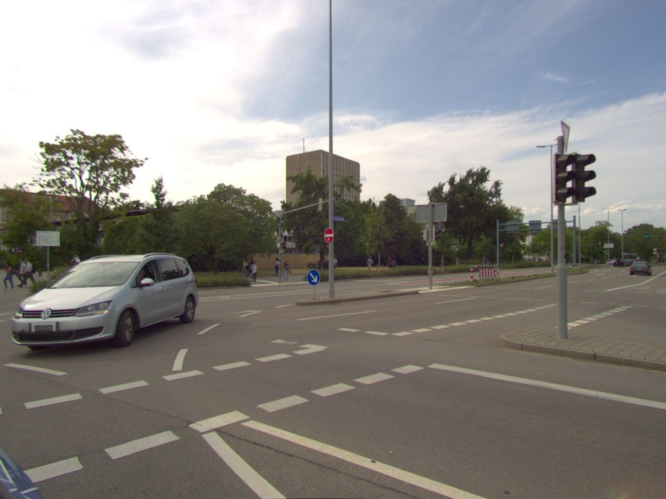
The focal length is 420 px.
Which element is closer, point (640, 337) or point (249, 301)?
point (640, 337)

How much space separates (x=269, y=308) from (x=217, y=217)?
2057cm

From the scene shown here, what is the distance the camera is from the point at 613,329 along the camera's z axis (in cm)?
918

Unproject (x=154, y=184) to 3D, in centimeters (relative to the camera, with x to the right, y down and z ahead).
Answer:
(-1090, -384, 2505)

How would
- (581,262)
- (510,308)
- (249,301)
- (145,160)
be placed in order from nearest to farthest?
(510,308)
(249,301)
(145,160)
(581,262)

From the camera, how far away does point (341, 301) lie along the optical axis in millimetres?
15643

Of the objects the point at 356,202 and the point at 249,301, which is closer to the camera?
the point at 249,301

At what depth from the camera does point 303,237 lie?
170ft

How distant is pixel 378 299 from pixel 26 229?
5222 centimetres

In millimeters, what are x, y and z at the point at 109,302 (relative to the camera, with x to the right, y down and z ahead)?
(-3986, 923, 7309)

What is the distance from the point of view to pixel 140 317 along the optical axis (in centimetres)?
806

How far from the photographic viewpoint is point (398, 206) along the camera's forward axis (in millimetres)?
64496

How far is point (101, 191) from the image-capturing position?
2035 inches

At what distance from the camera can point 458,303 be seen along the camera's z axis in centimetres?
1457

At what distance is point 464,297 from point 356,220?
31.8 metres

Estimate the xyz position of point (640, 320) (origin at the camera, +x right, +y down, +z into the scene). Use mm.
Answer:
(7517, 1682, 10316)

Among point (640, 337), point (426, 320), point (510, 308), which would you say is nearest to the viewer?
point (640, 337)

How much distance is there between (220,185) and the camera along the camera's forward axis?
37652mm

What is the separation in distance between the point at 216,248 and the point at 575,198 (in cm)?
3554

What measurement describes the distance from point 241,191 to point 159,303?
29162mm

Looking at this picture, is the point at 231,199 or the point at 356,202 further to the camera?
the point at 356,202

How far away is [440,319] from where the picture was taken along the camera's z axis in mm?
10396

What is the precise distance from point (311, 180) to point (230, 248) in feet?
53.8
